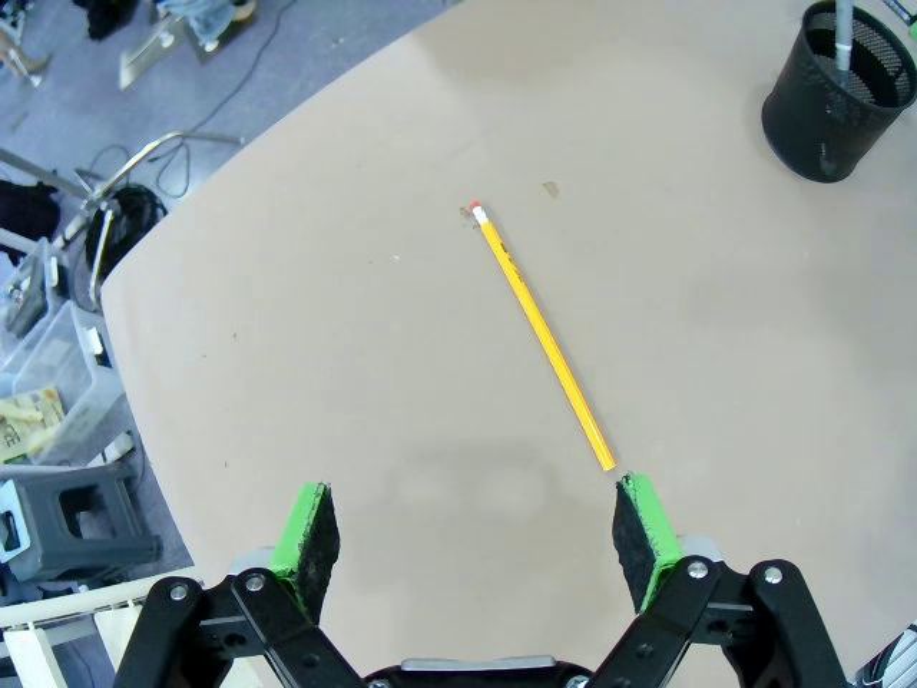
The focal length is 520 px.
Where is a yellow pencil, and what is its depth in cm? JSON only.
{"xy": [489, 230], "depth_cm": 32.1}
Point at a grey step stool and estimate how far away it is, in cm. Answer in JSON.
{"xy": [46, 545], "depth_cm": 98.0}
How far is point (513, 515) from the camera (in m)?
0.30
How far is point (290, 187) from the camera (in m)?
0.37
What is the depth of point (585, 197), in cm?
31.7
